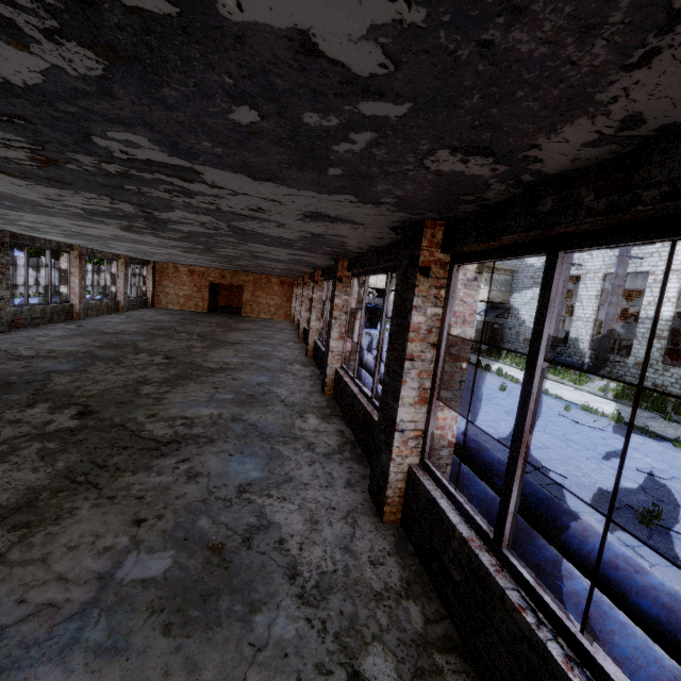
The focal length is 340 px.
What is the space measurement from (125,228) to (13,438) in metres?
4.16

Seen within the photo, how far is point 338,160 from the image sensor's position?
6.82 ft

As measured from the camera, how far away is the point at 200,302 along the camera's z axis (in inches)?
973

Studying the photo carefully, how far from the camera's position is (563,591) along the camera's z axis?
9.91ft

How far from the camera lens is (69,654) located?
2.12 m

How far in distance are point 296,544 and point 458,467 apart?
2.78 metres

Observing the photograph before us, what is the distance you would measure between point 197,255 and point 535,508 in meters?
12.6

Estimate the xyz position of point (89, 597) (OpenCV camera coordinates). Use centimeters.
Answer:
(-184, 189, 250)

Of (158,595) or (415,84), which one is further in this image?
(158,595)

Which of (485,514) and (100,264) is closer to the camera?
(485,514)

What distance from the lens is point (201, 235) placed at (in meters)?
6.53

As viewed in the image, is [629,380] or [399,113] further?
[629,380]

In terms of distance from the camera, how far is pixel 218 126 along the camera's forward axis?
1.81 metres

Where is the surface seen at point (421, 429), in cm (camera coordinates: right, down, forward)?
(86, 94, 360)

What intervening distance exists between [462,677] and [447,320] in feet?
8.77

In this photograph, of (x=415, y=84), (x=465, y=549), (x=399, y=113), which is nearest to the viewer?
(x=415, y=84)

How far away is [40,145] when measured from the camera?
2.43 m

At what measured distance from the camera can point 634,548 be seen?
5.64 metres

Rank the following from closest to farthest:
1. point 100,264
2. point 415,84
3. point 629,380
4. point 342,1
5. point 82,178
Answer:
point 342,1 < point 415,84 < point 82,178 < point 629,380 < point 100,264

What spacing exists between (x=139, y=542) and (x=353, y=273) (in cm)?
590

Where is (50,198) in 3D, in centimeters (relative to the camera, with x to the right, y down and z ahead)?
(-379, -186, 445)

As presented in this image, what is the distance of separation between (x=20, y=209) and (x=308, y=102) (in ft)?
22.5

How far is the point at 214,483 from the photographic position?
4.07 meters
